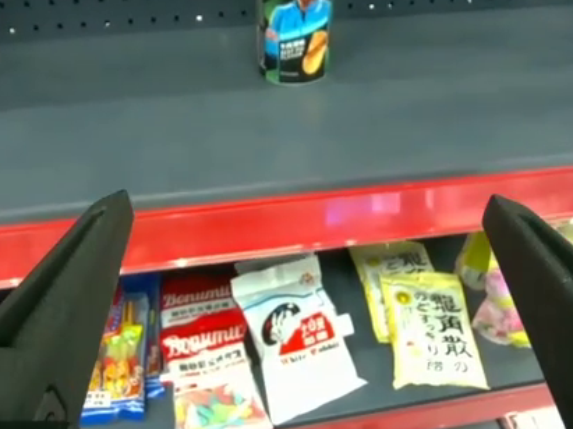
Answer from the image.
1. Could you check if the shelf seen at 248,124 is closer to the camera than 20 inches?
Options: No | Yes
Yes
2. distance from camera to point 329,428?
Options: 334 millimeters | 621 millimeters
621 millimeters
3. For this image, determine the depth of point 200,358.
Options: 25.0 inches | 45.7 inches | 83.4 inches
25.0 inches
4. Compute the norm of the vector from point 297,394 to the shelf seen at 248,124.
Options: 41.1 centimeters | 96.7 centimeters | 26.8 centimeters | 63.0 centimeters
41.1 centimeters
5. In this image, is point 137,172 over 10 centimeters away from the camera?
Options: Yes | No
Yes
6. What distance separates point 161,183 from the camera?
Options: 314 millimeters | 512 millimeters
314 millimeters
